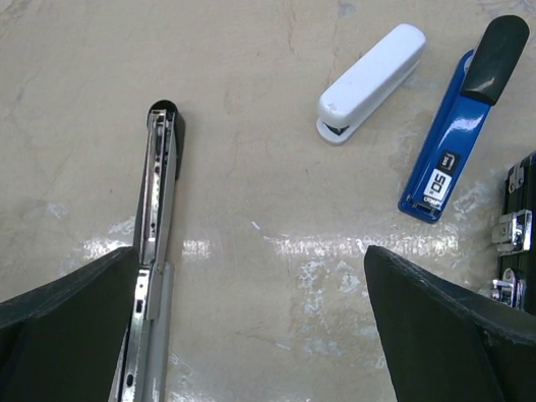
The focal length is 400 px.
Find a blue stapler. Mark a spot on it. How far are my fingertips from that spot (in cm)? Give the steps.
Where the fingertips would meet: pixel (249, 256), depth ≈ 14.9 cm
Blue stapler: pixel (483, 71), depth ≈ 27.1 cm
Forward = object depth - fingertip depth = 27.1 - 14.9 = 12.2 cm
Right of the fingertips ≈ 15.9 cm
Down from the fingertips ≈ -11.1 cm
Total distance = sqrt(forward^2 + right^2 + down^2) = sqrt(12.2^2 + 15.9^2 + (-11.1)^2) = 22.9 cm
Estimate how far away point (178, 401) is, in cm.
32.0
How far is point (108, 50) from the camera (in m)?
0.40
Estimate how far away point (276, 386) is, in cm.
30.9
